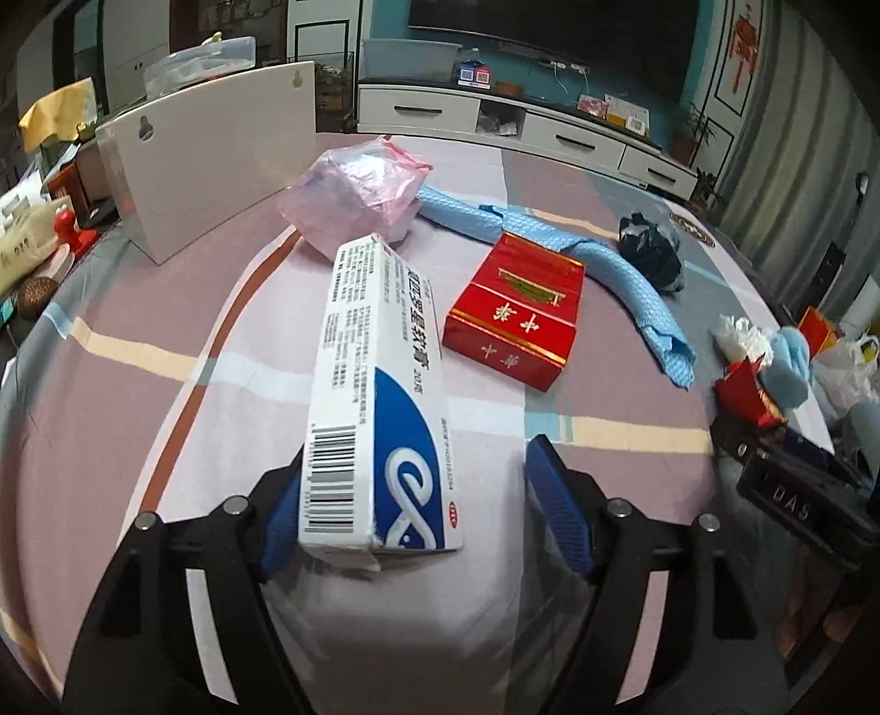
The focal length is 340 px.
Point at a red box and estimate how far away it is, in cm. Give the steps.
Location: (511, 321)
Opposite edges: (468, 284), (575, 333)
Span in pixels = sqrt((575 - 468)^2 + (333 - 284)^2) = 118 px
True span: about 5.6 cm
Distance = focal length * true span / span in pixels = 340 * 5.6 / 118 = 16.1 cm
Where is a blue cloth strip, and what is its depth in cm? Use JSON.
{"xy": [484, 224], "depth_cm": 21.8}
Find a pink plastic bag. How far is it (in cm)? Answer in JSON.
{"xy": [362, 190], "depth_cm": 16.5}
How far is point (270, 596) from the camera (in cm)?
8.5
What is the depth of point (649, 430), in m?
0.14
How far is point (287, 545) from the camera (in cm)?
7.2
